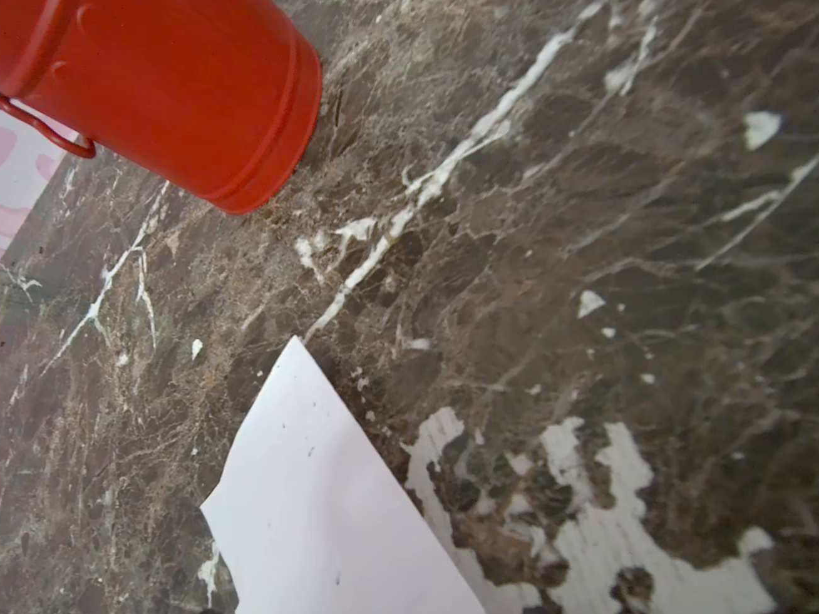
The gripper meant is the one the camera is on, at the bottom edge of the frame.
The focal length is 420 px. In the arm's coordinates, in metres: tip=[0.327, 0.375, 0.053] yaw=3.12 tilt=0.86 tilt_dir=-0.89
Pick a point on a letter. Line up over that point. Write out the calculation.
Letter: pixel (356, 571)
Where the gripper would land: (440, 561)
Error right in the picture ≈ -0.027 m
Error up in the picture ≈ -0.006 m
Picture right, in the arm's axes = (cos(yaw), sin(yaw)) = (cos(3.12), sin(3.12)) = (-1.000, 0.022)
Picture up, in the arm's axes = (-sin(yaw), cos(yaw)) = (-0.022, -1.000)
Move = error right × picture right + error up × picture up = -0.027 × (-1.000, 0.022) + (-0.006) × (-0.022, -1.000) = (0.027, 0.005) m
Target = tip + move = (0.327, 0.375) + (0.027, 0.005) = (0.354, 0.380) m
Length of the move = √(0.027² + 0.005²) = 0.027 m
Lined up already (within 0.02 m)? 0.027 ≥ 0.02, so no
